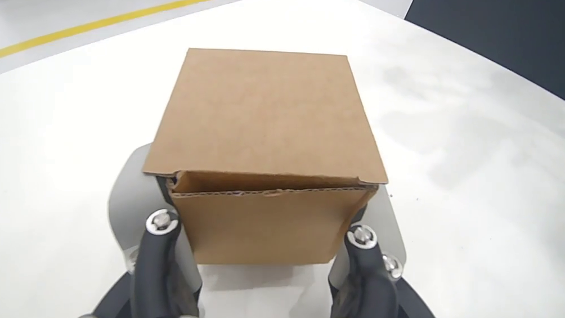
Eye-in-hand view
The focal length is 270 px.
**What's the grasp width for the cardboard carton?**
8.8 cm

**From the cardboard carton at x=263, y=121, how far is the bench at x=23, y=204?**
18.3 cm

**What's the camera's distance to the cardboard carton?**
11.1 cm

